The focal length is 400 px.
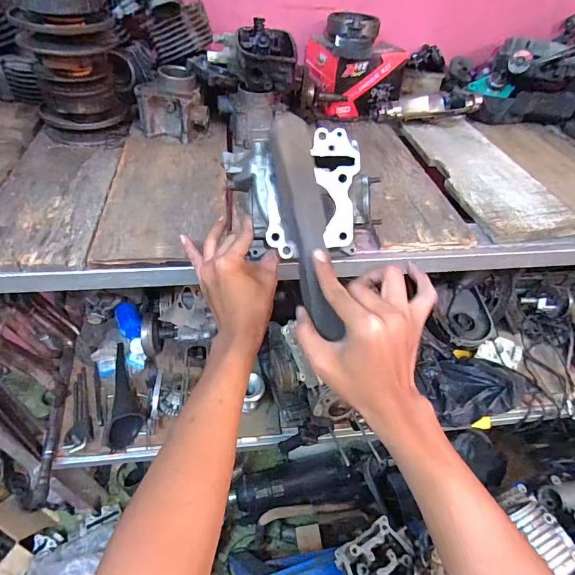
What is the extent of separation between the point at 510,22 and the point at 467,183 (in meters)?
0.539

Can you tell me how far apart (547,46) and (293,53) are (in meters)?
0.514

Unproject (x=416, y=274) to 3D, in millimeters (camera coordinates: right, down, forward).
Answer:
(123, -13, 379)

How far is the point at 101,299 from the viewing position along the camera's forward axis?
104.9cm

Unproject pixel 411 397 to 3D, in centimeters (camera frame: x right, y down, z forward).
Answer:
(10.5, 9.3, 33.8)

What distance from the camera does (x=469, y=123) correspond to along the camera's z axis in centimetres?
83.7

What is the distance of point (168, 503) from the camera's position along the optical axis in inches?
11.87

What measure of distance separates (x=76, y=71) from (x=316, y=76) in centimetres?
45.7

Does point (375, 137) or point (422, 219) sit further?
point (375, 137)

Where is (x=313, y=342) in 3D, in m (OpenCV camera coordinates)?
(0.022, 0.047, 0.344)

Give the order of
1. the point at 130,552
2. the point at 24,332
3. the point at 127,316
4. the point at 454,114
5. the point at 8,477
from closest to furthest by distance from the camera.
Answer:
the point at 130,552
the point at 454,114
the point at 24,332
the point at 127,316
the point at 8,477

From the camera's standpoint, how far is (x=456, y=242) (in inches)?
22.21

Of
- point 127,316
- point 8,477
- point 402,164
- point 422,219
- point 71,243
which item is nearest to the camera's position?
point 71,243

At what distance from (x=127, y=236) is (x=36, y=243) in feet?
0.360

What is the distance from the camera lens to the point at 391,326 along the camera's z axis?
0.326 metres

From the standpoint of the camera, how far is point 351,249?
486 millimetres

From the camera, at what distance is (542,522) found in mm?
686

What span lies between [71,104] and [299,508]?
1191 mm

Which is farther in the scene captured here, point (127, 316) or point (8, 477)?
point (8, 477)

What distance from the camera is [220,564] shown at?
3.763 ft

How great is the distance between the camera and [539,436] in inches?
56.39

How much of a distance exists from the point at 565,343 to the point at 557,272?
8.58 inches

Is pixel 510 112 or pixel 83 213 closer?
pixel 83 213
